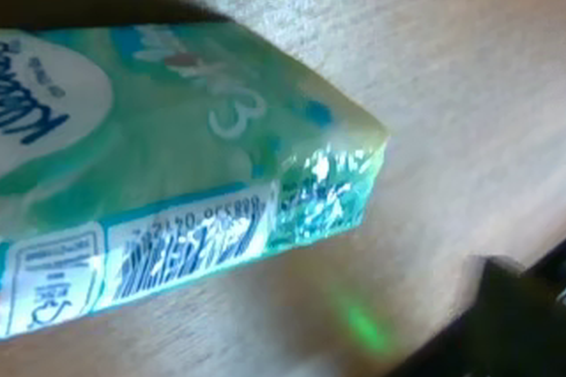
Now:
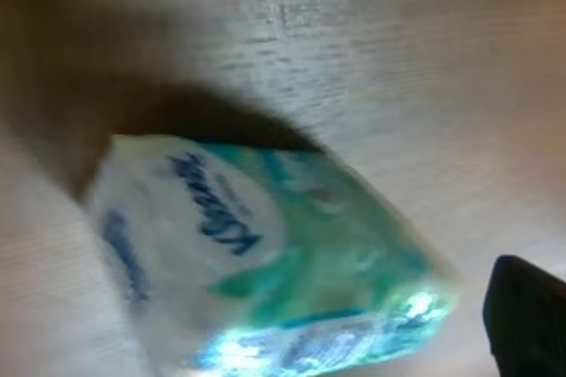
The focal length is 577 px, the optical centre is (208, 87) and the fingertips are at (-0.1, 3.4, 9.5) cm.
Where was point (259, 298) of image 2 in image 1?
[49, 190]
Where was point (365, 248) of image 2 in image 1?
[231, 109]
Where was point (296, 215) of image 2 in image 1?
[133, 85]
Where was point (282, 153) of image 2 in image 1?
[146, 26]
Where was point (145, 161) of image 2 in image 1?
out of view
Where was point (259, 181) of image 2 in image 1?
[94, 57]
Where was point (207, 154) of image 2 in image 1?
[29, 40]
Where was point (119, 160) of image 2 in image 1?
out of view
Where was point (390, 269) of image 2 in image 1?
[272, 129]
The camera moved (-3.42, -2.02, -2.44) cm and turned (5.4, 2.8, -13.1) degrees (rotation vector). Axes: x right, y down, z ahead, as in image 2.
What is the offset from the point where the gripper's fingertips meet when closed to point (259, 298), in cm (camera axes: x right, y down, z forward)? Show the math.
In image 1: (49, 190)
Lens distortion: small
Corrected for the turn = (49, 190) rotated by (-5.4, -2.8, 13.1) degrees = (-11, 205)
Disparity in x = -11 - 259 = -270 px
Pixels from centre = -11 - 208 = -219 px
Depth = (focal length * move right - pixels from centre * move ahead) / disparity = (577 * (-3.42) - (-219) * (-2.44)) / (-270) = (-1973.34 - 534.36) / (-270) = -2507.7 / (-270) = 9.3 cm
Right of the camera = (x - centre x) * depth / focal length = (259 - 208) * 9.3 / 577 = 0.8 cm
Down from the camera = (y - centre y) * depth / focal length = (298 - 87) * 9.3 / 577 = 3.4 cm
Offset = (right, down, depth) - fingertips = (0.8, 3.4, 9.3) - (-0.1, 3.4, 9.5) = (0.9, 0.0, -0.2) cm
Between the fingers? yes
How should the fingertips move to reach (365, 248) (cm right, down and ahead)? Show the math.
In image 1: (231, 109)
Lens distortion: small
Corrected for the turn = (231, 109) rotated by (-5.4, -2.8, 13.1) degrees = (191, 165)
Disparity in x = 191 - 365 = -174 px
Pixels from centre = 191 - 208 = -17 px
Depth = (focal length * move right - pixels from centre * move ahead) / disparity = (577 * (-3.42) - (-17) * (-2.44)) / (-174) = (-1973.34 - 41.48) / (-174) = -2014.82 / (-174) = 11.6 cm
Right of the camera = (x - centre x) * depth / focal length = (365 - 208) * 11.6 / 577 = 3.2 cm
Down from the camera = (y - centre y) * depth / focal length = (248 - 87) * 11.6 / 577 = 3.2 cm
Offset = (right, down, depth) - fingertips = (3.2, 3.2, 11.6) - (-0.1, 3.4, 9.5) = (3.3, -0.2, 2.1) cm
Between the fingers? no
